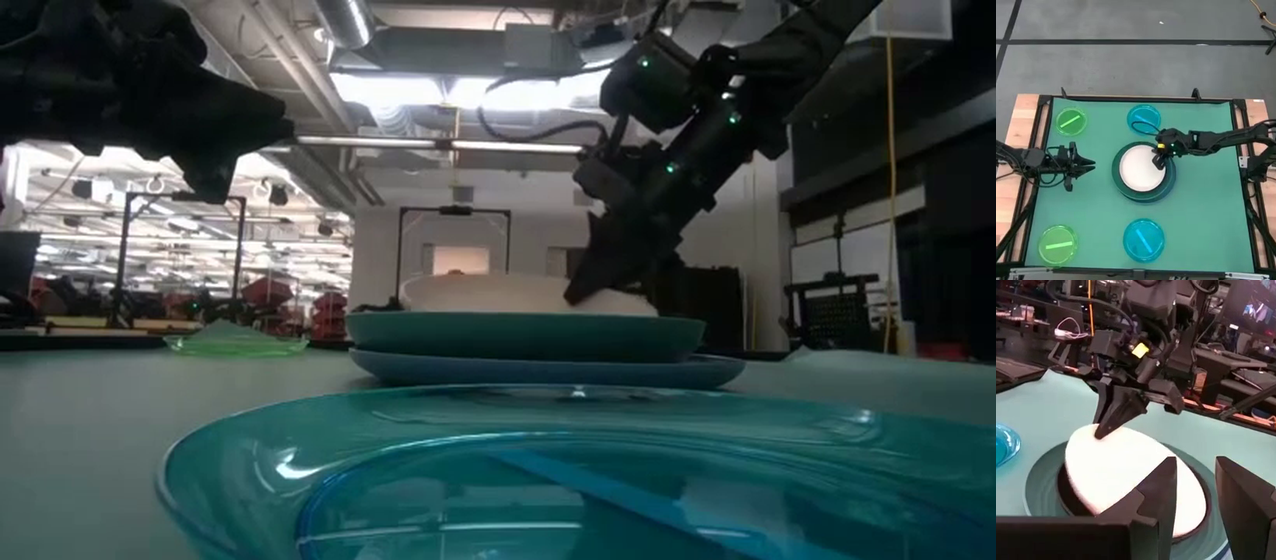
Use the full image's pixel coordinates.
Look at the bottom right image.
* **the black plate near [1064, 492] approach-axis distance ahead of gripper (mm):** 136
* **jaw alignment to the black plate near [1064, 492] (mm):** left 128 / down 110
